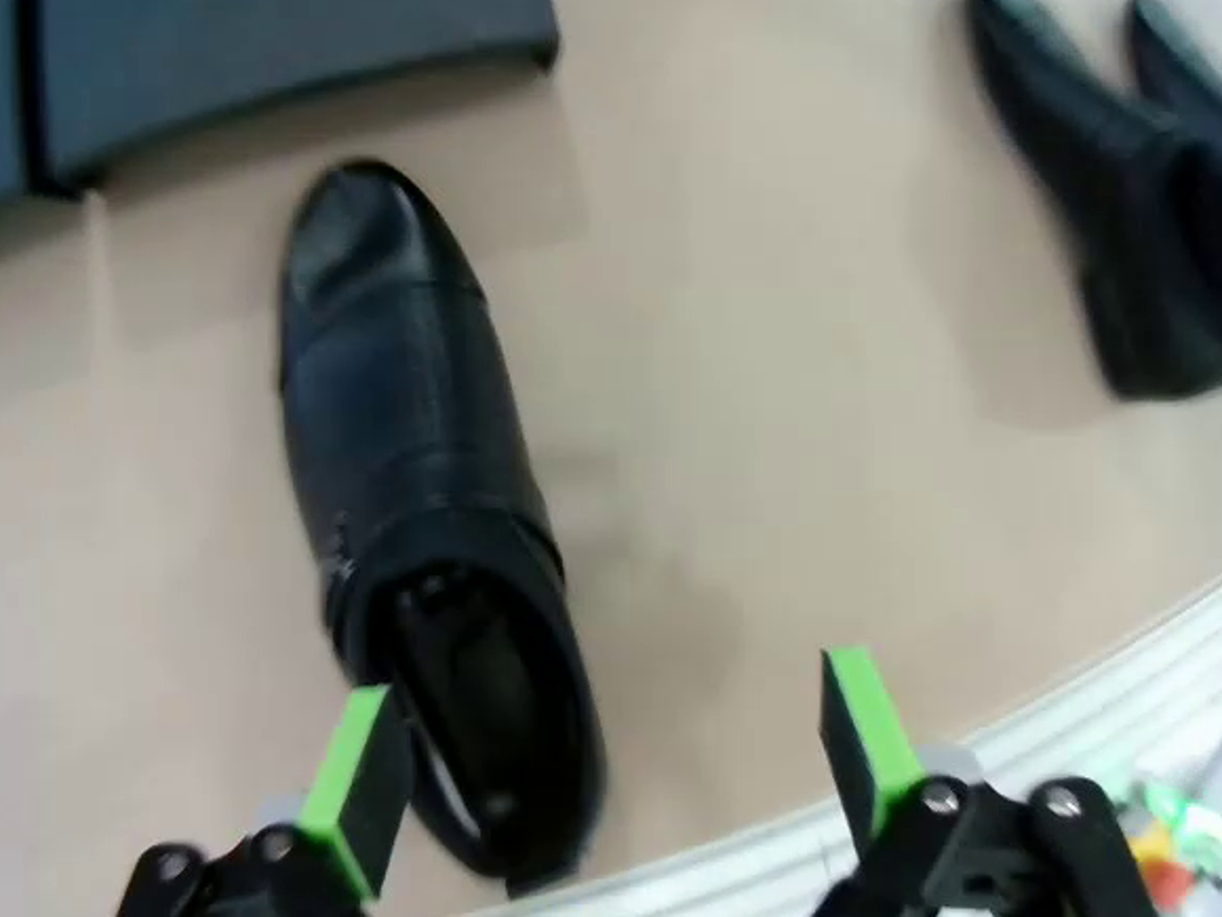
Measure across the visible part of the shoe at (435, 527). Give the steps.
Real size ≈ 7.6 cm
Opposite edges: (318, 554), (541, 503)
Apparent size = sqrt((541 - 318)^2 + (554 - 503)^2) = 229 px
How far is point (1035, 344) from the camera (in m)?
0.353
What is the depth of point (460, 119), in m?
0.316
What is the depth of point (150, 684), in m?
0.283
